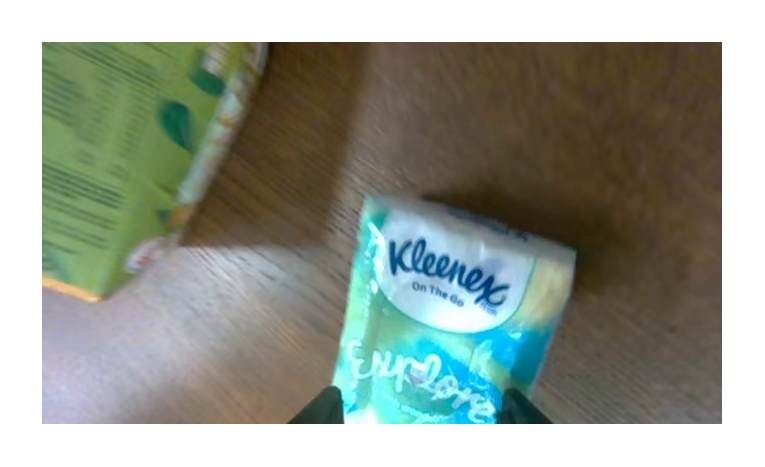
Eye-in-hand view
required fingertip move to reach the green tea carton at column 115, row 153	8 cm to the left / 5 cm up / 4 cm forward
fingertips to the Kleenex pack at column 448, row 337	2 cm
